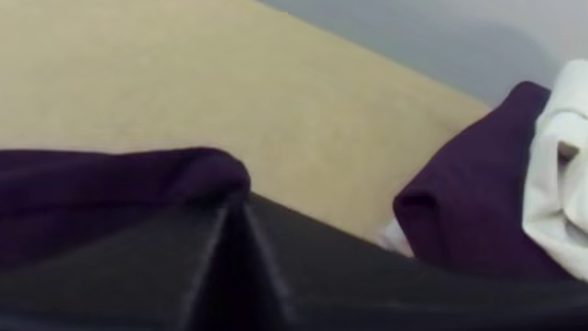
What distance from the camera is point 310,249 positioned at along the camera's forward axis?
0.068 meters

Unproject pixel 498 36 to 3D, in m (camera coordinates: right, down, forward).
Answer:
(0.201, -0.118, 0.475)

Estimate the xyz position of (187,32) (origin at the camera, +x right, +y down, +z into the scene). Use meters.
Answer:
(-0.070, -0.087, 0.335)

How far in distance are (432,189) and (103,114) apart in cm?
18.2

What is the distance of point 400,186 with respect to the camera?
325 millimetres

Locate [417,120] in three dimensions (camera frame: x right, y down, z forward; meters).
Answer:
(0.086, -0.030, 0.360)

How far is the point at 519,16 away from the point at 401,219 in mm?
319

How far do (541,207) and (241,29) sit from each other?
9.13 inches

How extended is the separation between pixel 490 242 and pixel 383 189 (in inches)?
4.39

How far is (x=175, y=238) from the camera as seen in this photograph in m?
0.072

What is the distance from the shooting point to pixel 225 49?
13.29 inches

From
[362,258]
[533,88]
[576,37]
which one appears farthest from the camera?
[576,37]

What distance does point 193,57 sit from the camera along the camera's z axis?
326 mm

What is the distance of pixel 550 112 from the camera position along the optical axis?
0.759 ft

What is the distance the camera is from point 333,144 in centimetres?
32.4

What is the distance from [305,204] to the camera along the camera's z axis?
297mm

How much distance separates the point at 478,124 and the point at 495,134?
0.057ft

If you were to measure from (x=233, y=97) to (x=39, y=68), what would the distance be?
0.120m

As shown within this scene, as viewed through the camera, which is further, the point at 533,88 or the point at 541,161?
the point at 533,88

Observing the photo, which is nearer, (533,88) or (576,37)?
(533,88)

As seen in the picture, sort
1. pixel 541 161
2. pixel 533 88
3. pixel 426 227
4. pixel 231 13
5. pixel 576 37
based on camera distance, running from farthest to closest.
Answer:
1. pixel 576 37
2. pixel 231 13
3. pixel 533 88
4. pixel 426 227
5. pixel 541 161

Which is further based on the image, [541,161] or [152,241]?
[541,161]

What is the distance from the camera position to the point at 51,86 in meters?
0.280
